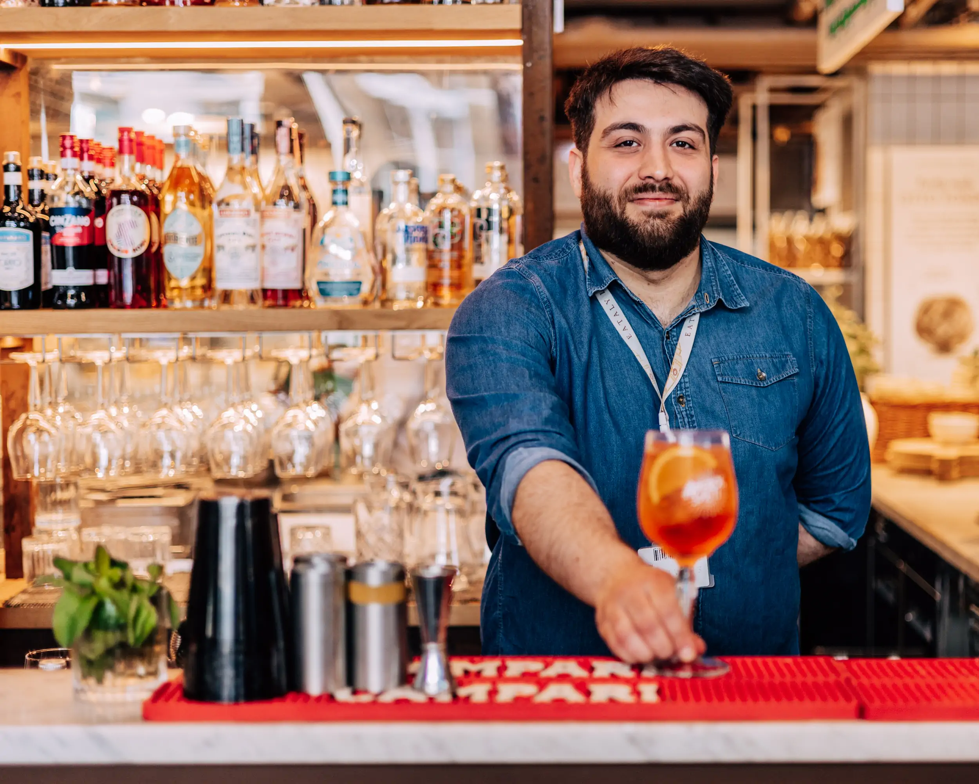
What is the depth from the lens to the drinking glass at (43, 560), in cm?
241.0
